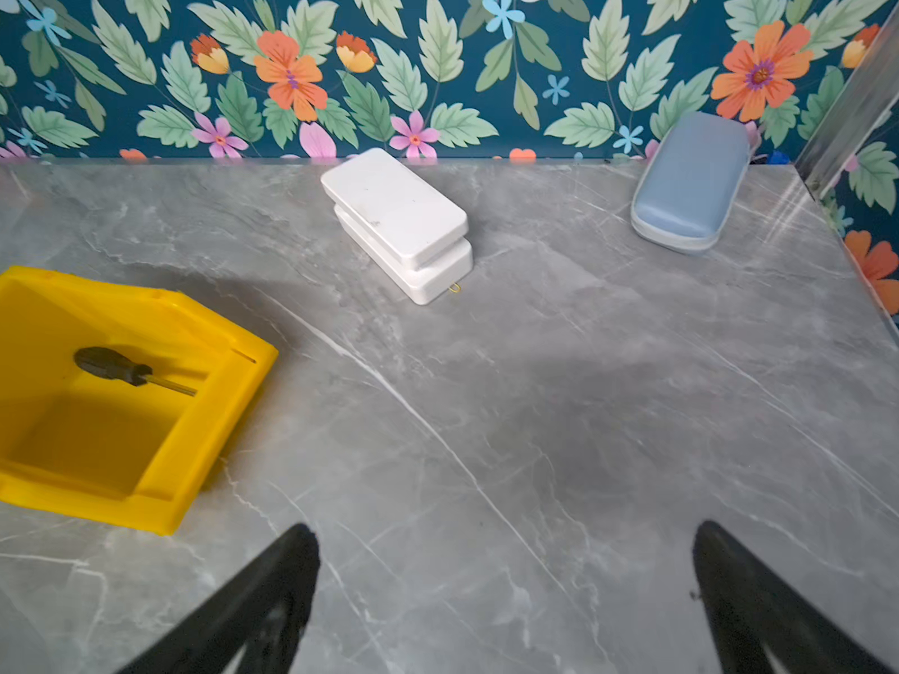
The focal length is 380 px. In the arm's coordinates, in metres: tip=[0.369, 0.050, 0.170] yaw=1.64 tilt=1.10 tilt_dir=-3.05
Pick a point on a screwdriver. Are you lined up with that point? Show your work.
Screwdriver: pixel (100, 361)
Going straight down, the gripper lands at: (504, 588)
Gap right in the picture ≈ -0.305 m
Gap up in the picture ≈ 0.139 m
Picture right, in the arm's axes = (cos(yaw), sin(yaw)) = (cos(1.64), sin(1.64)) = (-0.069, 0.998)
Picture up, in the arm's axes = (-sin(yaw), cos(yaw)) = (-0.998, -0.069)
Move = gap right * picture right + gap up * picture up = -0.305 * (-0.069, 0.998) + 0.139 * (-0.998, -0.069) = (-0.118, -0.314) m
New position = tip + move = (0.369, 0.050) + (-0.118, -0.314) = (0.251, -0.264) m
Distance to move = sqrt((-0.118)^2 + (-0.314)^2) = 0.335 m
Lined up (within 0.02 m)? 0.335 >= 0.02, so no
